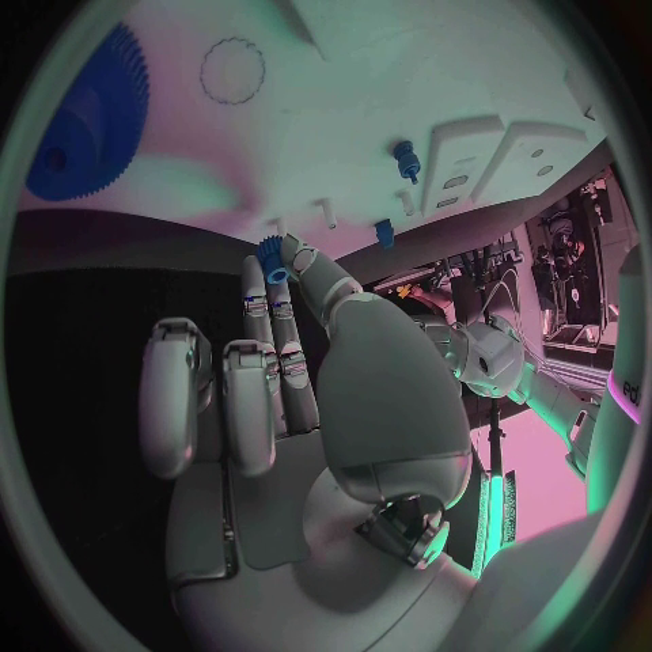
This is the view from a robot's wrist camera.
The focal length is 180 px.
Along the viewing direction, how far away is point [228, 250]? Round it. It's roughly 7 in from the lens.
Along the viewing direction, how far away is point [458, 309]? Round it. It's roughly 44 in from the lens.
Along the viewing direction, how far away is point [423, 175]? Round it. It's roughly 5 in from the lens.
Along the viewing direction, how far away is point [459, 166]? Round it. It's roughly 4 in from the lens.
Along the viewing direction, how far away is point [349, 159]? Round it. It's roughly 4 in from the lens.
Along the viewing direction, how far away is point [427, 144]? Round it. It's roughly 3 in from the lens.
